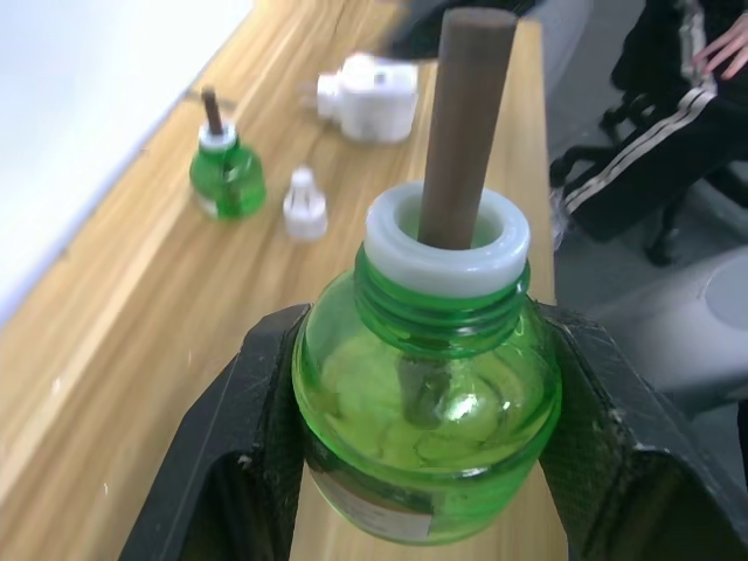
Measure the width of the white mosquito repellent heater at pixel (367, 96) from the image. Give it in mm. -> 73 mm
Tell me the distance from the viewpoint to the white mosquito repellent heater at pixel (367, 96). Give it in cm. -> 32.3 cm
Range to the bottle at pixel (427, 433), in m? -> 0.065 m
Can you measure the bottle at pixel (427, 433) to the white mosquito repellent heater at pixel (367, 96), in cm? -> 29.8 cm
